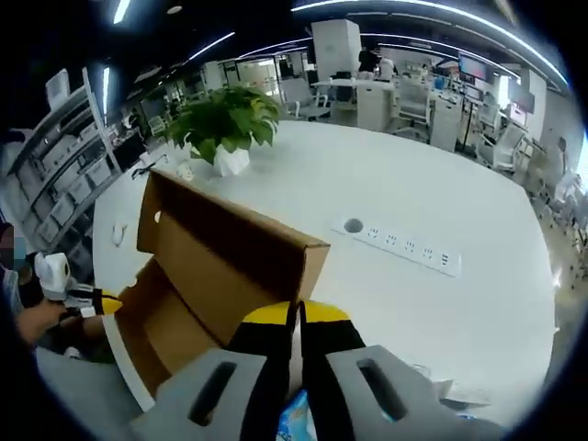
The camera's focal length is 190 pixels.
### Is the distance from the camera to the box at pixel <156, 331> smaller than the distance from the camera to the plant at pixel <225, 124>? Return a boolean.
true

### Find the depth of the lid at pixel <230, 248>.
18.2 cm

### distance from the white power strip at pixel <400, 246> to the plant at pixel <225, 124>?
52.9 cm

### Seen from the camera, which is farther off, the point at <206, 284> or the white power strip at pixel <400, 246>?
the white power strip at pixel <400, 246>

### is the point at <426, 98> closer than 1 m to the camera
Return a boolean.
false

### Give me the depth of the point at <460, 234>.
32.4 cm

